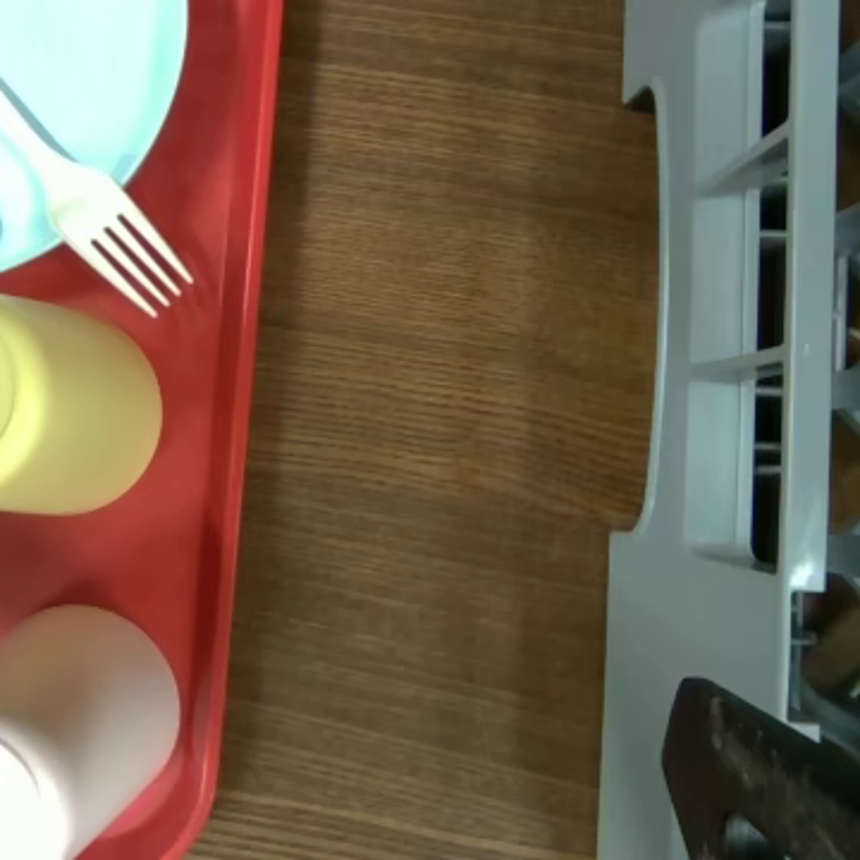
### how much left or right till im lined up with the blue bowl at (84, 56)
Measured sideways from the fingers, the position of the blue bowl at (84, 56) is 8.8 cm left.

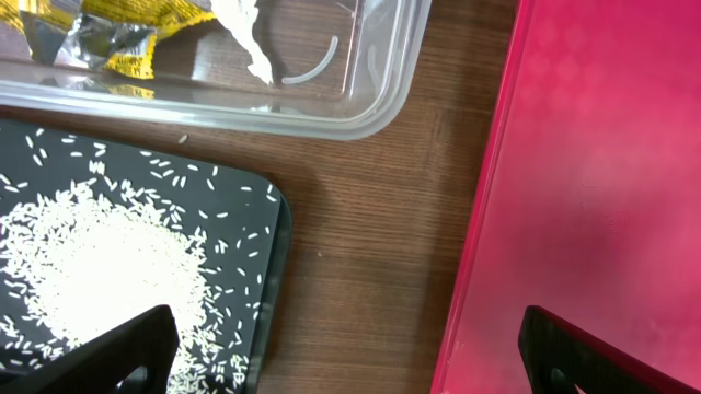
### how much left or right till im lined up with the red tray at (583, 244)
Measured sideways from the fingers, the position of the red tray at (583, 244) is 15.9 cm right.

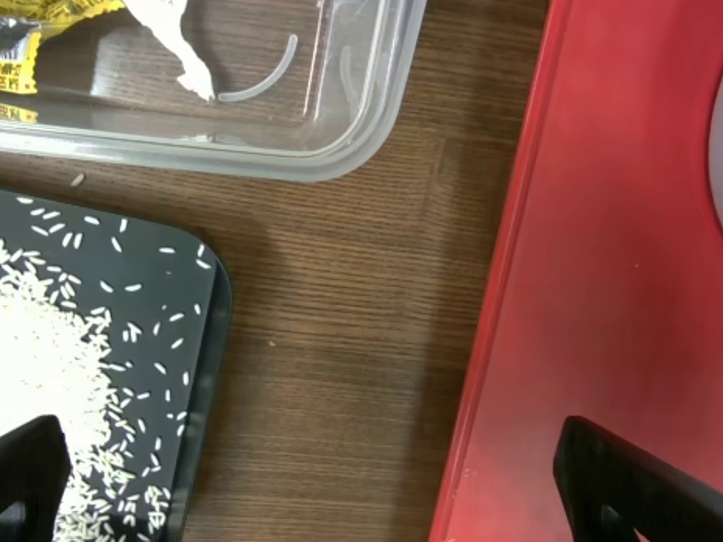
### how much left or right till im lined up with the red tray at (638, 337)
Measured sideways from the fingers, the position of the red tray at (638, 337) is 15.5 cm right.

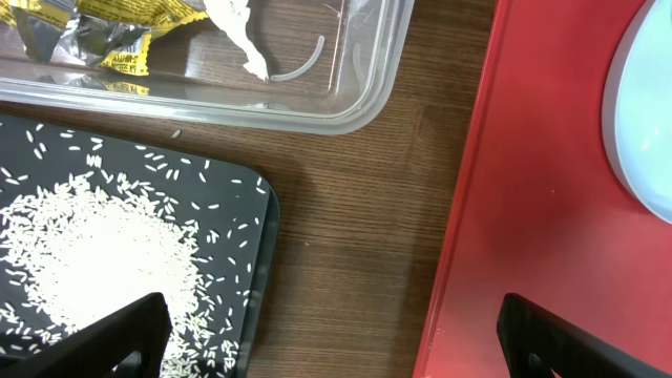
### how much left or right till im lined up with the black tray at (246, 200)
Measured sideways from the fingers, the position of the black tray at (246, 200) is 5.6 cm left.

